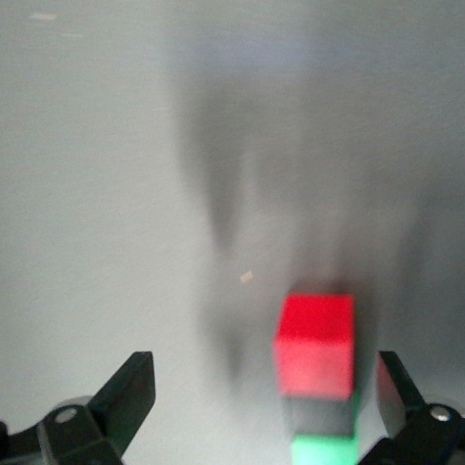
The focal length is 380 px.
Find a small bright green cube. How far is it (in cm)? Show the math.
Location: (309, 449)
Edges: (291, 449), (356, 449)
Size in the image = 356 - 291 = 65 px
True size ≈ 3.5 cm
Depth = focal length · true size / size in the image = 380 · 3.5 / 65 = 20.5 cm
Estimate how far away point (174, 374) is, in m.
0.23
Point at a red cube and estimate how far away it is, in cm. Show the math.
Location: (313, 342)
Edges: (312, 396), (315, 294)
Size in the image = √((315 - 312)² + (396 - 294)²) = 102 px
True size ≈ 4.6 cm
Depth = focal length · true size / size in the image = 380 · 4.6 / 102 = 17.1 cm
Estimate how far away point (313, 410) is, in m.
0.20
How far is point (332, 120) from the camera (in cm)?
15.4
